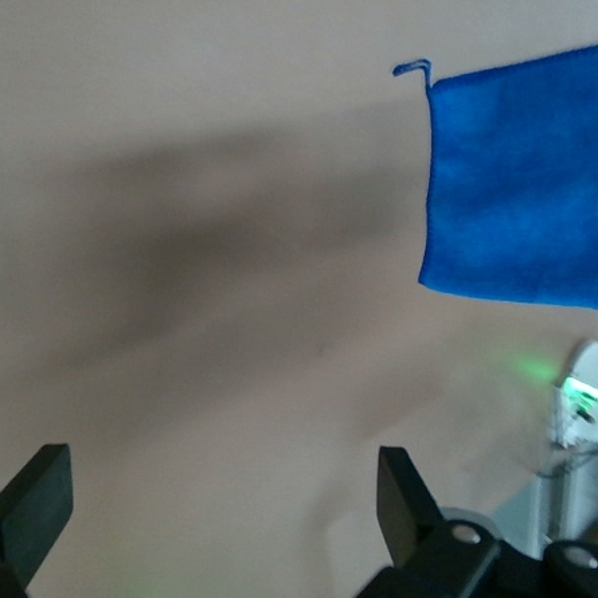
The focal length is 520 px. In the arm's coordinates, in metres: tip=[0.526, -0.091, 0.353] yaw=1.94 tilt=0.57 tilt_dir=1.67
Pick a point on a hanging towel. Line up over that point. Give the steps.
Hanging towel: at (563, 182)
Spot straight below the gripper: (32, 277)
Offset right in the image ≈ 0.225 m
Offset up in the image ≈ 0.082 m
Image right, in the arm's axes = (cos(yaw), sin(yaw)) = (cos(1.94), sin(1.94)) = (-0.361, 0.933)
Image up, in the arm's axes = (-sin(yaw), cos(yaw)) = (-0.933, -0.361)
Move = offset right × image right + offset up × image up = 0.225 × (-0.361, 0.933) + 0.082 × (-0.933, -0.361) = (-0.158, 0.180) m
Goal = tip + move = (0.526, -0.091) + (-0.158, 0.180) = (0.368, 0.089) m
Distance to move = √((-0.158)² + 0.180²) = 0.240 m
Already lined up (within 0.02 m)? 0.240 ≥ 0.02, so no
